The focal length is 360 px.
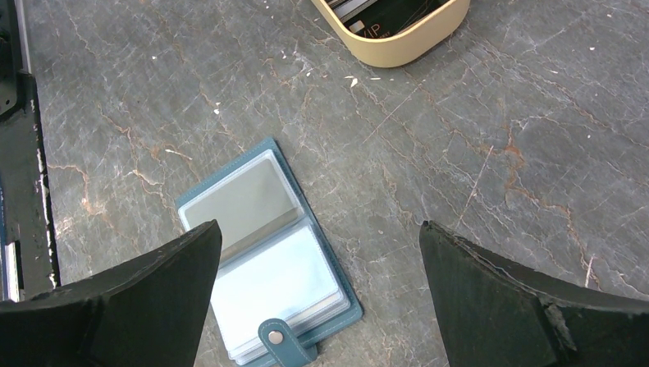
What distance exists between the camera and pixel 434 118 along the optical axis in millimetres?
262

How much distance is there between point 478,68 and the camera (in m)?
0.261

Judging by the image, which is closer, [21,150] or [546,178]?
[546,178]

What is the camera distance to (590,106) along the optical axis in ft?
0.761

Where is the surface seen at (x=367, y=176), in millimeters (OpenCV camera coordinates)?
(32, -5, 267)

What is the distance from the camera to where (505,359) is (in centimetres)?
8.0

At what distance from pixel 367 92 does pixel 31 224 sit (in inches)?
14.49

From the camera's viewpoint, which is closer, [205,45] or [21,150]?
[205,45]

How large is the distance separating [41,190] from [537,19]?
486 millimetres

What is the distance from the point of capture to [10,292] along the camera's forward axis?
350 millimetres

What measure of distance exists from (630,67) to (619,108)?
0.029m

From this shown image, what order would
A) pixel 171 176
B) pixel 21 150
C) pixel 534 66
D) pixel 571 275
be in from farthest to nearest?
pixel 21 150 > pixel 171 176 > pixel 534 66 > pixel 571 275

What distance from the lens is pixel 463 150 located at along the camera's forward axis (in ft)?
0.821

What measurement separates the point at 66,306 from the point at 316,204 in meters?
0.217

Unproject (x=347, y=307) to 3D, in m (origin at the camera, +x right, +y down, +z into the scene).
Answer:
(0.016, 0.084, 0.240)

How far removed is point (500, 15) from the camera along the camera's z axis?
0.265m

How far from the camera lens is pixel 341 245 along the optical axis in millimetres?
261

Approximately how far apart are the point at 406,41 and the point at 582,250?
17.5 centimetres

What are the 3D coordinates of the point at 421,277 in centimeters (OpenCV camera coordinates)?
(6.5, 6.4, 23.8)

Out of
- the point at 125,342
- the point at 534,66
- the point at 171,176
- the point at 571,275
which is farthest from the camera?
the point at 171,176

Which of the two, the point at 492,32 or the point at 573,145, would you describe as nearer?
the point at 573,145

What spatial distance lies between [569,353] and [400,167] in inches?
8.09

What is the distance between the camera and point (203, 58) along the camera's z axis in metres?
0.346
